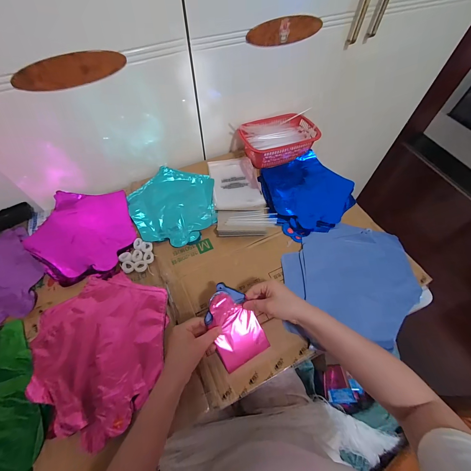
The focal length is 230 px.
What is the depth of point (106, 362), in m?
0.41
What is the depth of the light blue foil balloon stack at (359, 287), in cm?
49.6
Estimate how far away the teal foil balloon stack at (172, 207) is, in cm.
59.7
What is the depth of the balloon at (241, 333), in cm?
42.2
